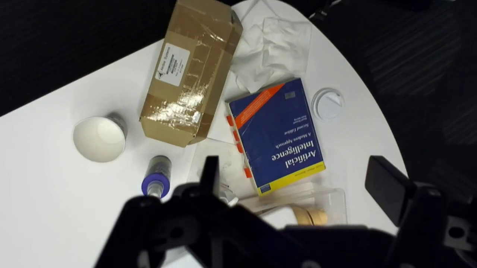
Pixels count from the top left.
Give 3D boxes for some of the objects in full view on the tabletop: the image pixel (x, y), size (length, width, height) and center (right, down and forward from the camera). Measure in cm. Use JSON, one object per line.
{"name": "white paper cup", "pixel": [99, 139], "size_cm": [8.7, 8.2, 10.7], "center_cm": [-26.4, 0.3, 55.4]}

